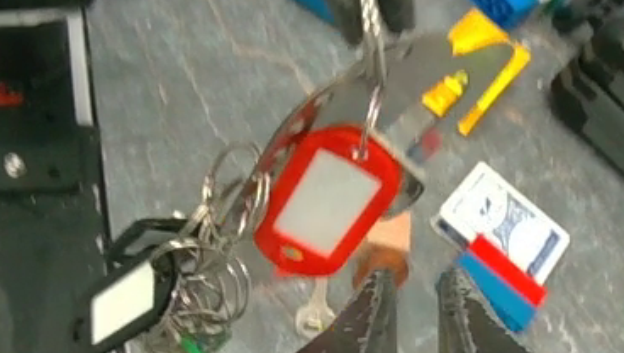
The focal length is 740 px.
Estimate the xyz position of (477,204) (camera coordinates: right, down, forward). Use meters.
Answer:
(0.122, 0.021, 0.527)

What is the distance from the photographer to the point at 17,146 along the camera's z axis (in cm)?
46.2

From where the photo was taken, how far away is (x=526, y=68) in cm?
65.2

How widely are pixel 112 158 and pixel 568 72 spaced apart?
14.22 inches

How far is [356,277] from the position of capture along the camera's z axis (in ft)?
1.56

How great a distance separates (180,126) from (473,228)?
0.21 metres

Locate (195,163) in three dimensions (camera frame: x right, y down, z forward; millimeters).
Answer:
(-74, -8, 501)

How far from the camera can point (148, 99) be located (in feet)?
1.70

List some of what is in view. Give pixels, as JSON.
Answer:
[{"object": "keyring", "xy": [368, 17]}, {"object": "keys", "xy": [202, 272]}, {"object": "white label", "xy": [131, 301]}, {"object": "red tag", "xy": [329, 201]}]

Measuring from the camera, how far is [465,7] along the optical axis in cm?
67.2

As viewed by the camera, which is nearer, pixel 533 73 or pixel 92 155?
pixel 92 155

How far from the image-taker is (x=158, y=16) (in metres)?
0.56

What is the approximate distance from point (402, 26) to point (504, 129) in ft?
1.64

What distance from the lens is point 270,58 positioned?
0.57 metres

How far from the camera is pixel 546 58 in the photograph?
2.196 ft

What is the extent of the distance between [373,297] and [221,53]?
0.45 meters

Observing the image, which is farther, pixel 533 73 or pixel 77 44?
pixel 533 73

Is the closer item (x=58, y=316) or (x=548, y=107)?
(x=58, y=316)
